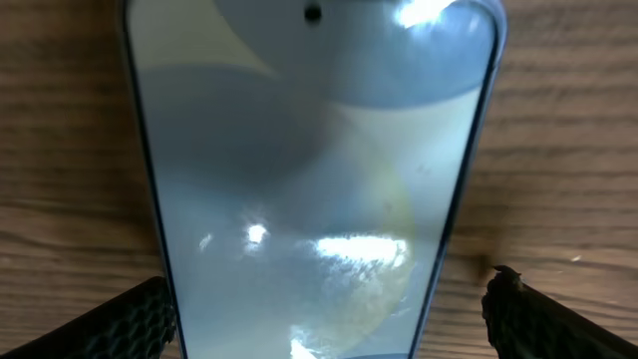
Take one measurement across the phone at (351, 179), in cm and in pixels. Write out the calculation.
Real size ≈ 8.0 cm
Opposite edges: (150, 179), (465, 179)
Size in the image = 465 − 150 = 315 px
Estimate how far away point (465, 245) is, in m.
0.097
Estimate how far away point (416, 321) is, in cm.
10.4
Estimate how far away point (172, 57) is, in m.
0.066
